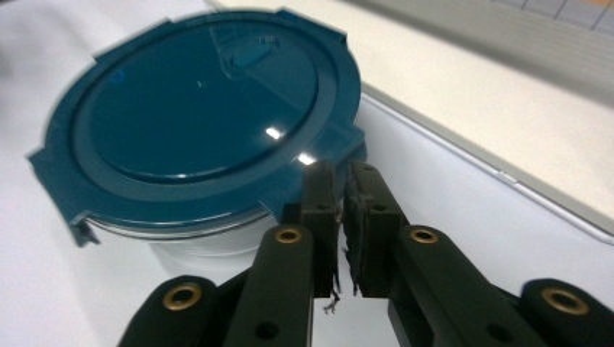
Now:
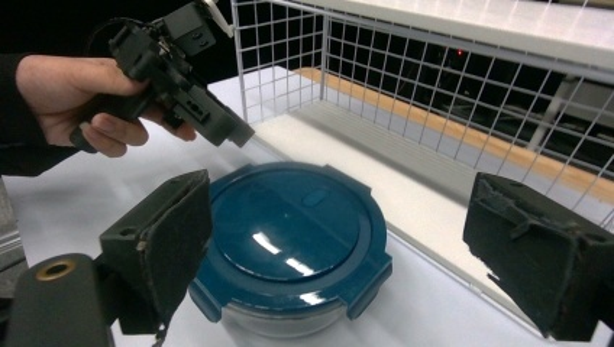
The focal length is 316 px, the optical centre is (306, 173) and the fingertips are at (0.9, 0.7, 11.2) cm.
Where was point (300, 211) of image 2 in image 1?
[224, 76]
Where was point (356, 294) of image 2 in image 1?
[292, 191]
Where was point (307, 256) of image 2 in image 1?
[224, 139]
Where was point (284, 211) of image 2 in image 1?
[199, 79]
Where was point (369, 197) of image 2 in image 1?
[341, 44]
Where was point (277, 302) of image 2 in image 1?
[162, 214]
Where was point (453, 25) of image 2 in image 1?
out of view
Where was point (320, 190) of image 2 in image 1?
[263, 43]
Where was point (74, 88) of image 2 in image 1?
out of view
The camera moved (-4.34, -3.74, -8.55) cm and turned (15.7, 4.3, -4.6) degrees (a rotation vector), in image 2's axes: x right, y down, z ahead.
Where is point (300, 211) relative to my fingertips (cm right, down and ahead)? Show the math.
Same point in image 1: (224, 76)
Lens distortion: small
Corrected for the turn = (224, 76) rotated by (-15.7, -4.3, 4.6) degrees = (207, 157)
Disparity in x = 207 - 300 = -93 px
Pixels from centre = 207 - 306 = -99 px
Depth = (focal length * move right - pixels from centre * move ahead) / disparity = (316 * (-4.34) - (-99) * (-8.55)) / (-93) = (-1371.44 - 846.45) / (-93) = -2217.89 / (-93) = 23.8 cm
Right of the camera = (x - centre x) * depth / focal length = (300 - 306) * 23.8 / 316 = -0.5 cm
Down from the camera = (y - centre y) * depth / focal length = (211 - 173) * 23.8 / 316 = 2.9 cm
From the fingertips = (right, down, depth) - fingertips = (-0.5, 2.9, 23.8) - (0.9, 0.7, 11.2) = (-1.4, 2.2, 12.6) cm
Would closing now pinch that exact spot? no
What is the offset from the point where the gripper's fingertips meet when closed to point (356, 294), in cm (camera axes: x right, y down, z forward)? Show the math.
Same point in image 1: (292, 191)
Lens distortion: small
Corrected for the turn = (292, 191) rotated by (-15.7, -4.3, 4.6) degrees = (261, 280)
Disparity in x = 261 - 356 = -95 px
Pixels from centre = 261 - 306 = -45 px
Depth = (focal length * move right - pixels from centre * move ahead) / disparity = (316 * (-4.34) - (-45) * (-8.55)) / (-95) = (-1371.44 - 384.75) / (-95) = -1756.19 / (-95) = 18.5 cm
Right of the camera = (x - centre x) * depth / focal length = (356 - 306) * 18.5 / 316 = 2.9 cm
Down from the camera = (y - centre y) * depth / focal length = (294 - 173) * 18.5 / 316 = 7.1 cm
From the fingertips = (right, down, depth) - fingertips = (2.9, 7.1, 18.5) - (0.9, 0.7, 11.2) = (2.0, 6.4, 7.3) cm
Would closing now pinch that exact spot? no
